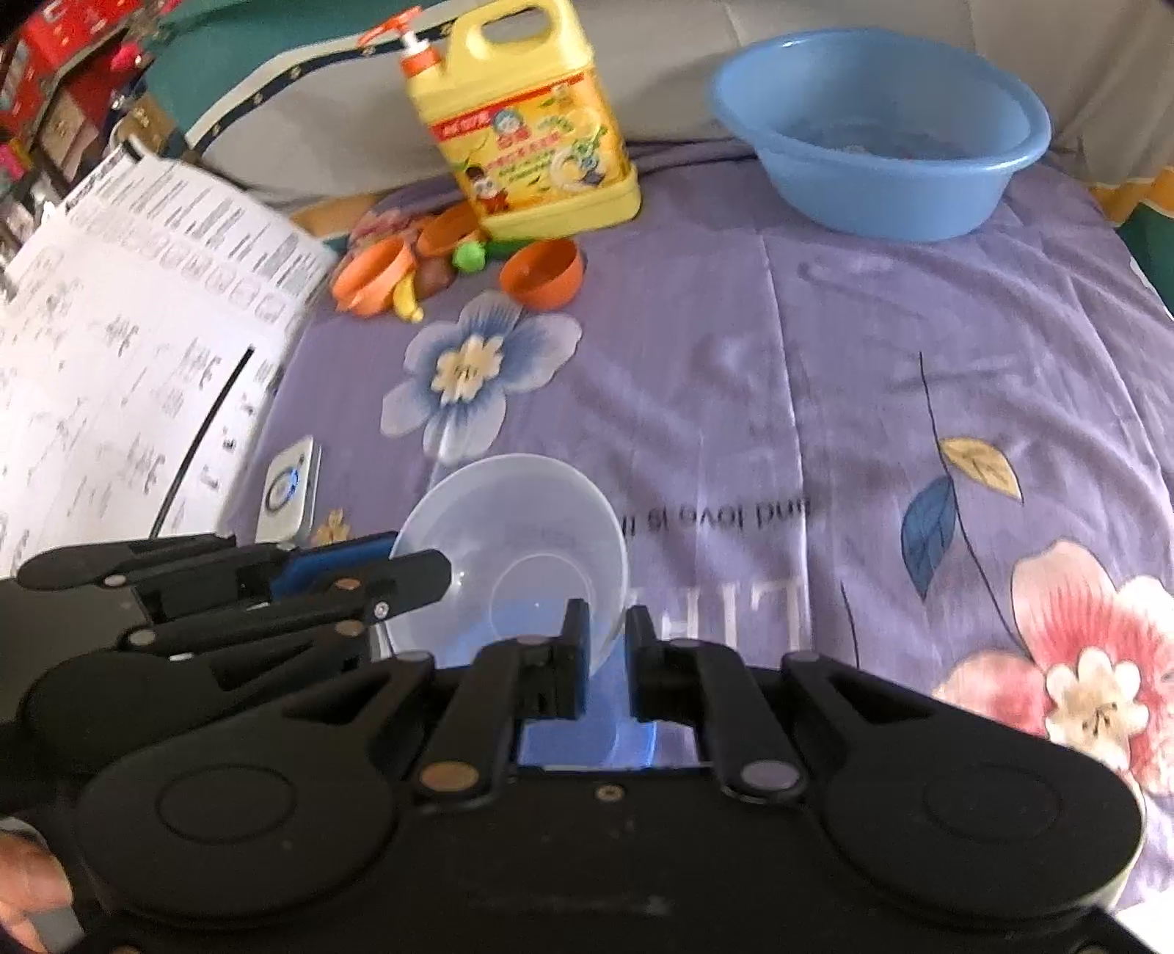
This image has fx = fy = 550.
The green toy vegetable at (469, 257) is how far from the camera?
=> 18.0 inches
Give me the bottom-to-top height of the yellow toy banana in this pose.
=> 0.8 inches
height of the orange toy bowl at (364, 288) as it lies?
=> 1.5 inches
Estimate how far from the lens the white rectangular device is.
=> 14.8 inches
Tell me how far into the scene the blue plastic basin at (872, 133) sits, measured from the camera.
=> 15.6 inches
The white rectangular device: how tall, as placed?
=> 0.6 inches
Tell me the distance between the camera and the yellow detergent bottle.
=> 14.2 inches
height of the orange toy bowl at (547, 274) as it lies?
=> 1.3 inches
